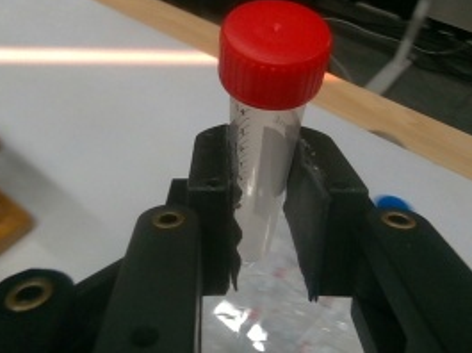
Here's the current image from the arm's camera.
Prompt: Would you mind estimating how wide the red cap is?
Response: To fit around the red cap, the fingers should spread 1.6 centimeters.

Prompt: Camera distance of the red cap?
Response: The camera sees the red cap at a depth of 5.8 centimeters.

